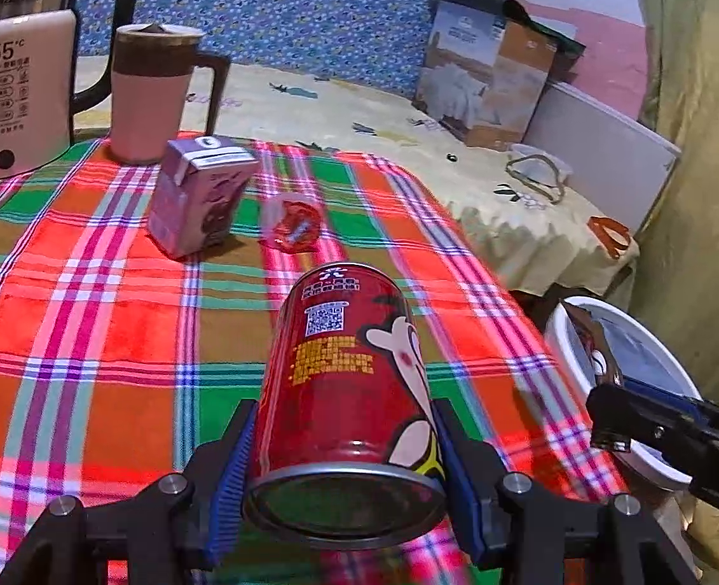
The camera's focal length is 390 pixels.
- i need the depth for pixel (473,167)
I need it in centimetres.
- 97.2 centimetres
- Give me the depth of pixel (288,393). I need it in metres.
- 0.095 metres
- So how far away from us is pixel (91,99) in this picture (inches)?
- 12.2 inches
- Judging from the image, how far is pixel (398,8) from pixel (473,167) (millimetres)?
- 832 millimetres
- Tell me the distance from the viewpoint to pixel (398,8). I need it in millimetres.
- 1232 millimetres
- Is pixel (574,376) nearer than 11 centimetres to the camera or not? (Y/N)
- N
